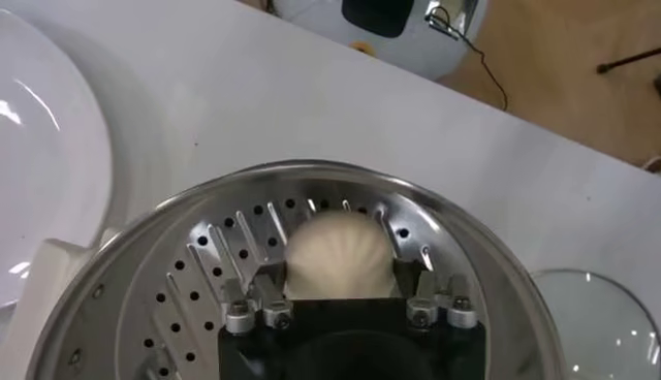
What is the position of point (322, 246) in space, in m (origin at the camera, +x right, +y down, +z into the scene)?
(-0.007, 0.034, 0.231)

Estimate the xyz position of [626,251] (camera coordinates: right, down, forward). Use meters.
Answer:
(0.375, 0.071, 0.430)

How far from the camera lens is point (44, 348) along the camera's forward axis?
175 millimetres

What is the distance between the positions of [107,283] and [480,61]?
1.113 m

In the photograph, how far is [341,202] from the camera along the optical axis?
247 millimetres

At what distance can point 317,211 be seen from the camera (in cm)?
24.8

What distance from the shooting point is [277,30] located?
373mm

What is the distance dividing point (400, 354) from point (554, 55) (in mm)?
1242

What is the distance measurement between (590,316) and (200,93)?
1.813ft

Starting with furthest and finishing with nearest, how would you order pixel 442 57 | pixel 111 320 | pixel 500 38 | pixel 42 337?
pixel 500 38
pixel 442 57
pixel 111 320
pixel 42 337

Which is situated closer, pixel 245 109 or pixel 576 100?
pixel 245 109

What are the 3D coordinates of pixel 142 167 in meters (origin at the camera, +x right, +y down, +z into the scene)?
(-0.213, -0.031, 0.377)

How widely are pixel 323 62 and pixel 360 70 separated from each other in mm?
43

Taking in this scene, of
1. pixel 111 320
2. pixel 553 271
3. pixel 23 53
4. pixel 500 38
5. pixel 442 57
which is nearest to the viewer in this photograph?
pixel 111 320

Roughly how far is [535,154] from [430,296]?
1.082 ft

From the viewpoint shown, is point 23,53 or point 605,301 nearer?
point 23,53

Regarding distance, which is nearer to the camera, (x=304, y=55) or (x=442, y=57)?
(x=304, y=55)

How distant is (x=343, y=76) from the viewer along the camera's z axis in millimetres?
384

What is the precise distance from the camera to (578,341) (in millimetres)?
439

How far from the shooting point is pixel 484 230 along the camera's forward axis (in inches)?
7.13

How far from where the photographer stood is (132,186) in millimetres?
378

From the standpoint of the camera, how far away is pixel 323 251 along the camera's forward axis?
23.0cm

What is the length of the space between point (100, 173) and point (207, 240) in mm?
192
